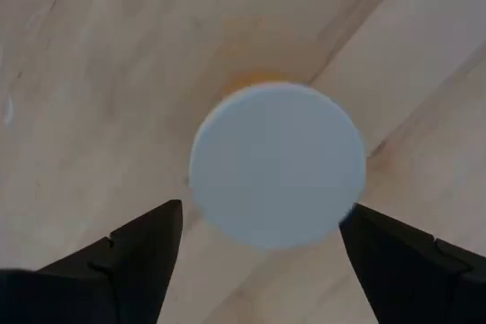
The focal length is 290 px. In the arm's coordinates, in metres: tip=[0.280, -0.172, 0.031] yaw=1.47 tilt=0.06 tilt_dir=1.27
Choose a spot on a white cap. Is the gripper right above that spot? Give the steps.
White cap: at (277, 166)
Where the gripper would land: (265, 215)
Gap right in the image ≈ -0.001 m
Gap up in the image ≈ 0.028 m
Image right, in the arm's axes = (cos(yaw), sin(yaw)) = (cos(1.47), sin(1.47)) = (0.101, 0.995)
Image up, in the arm's axes = (-sin(yaw), cos(yaw)) = (-0.995, 0.101)
Move = gap right × image right + gap up × image up = -0.001 × (0.101, 0.995) + 0.028 × (-0.995, 0.101) = (-0.028, 0.002) m
New position = tip + move = (0.280, -0.172) + (-0.028, 0.002) = (0.252, -0.170) m
Length of the move = √((-0.028)² + 0.002²) = 0.028 m
Lined up (within 0.02 m)? 0.028 ≥ 0.02, so no
